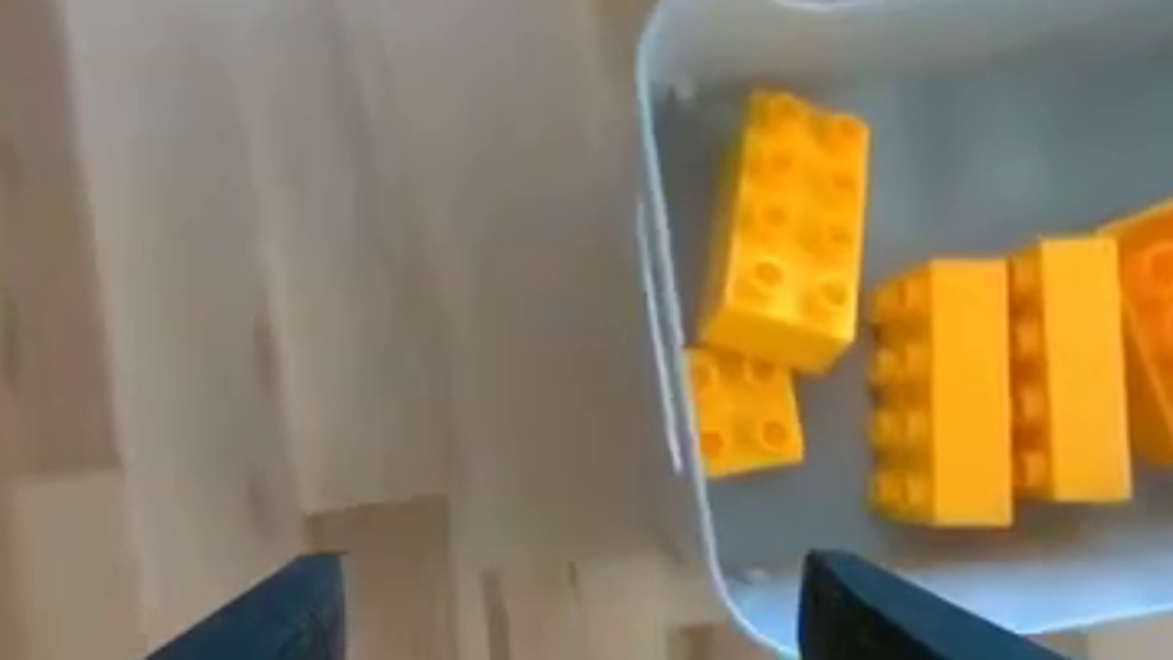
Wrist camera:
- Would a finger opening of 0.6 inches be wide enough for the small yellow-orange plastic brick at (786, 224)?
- No
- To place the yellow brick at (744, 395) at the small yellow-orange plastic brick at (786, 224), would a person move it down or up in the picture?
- Up
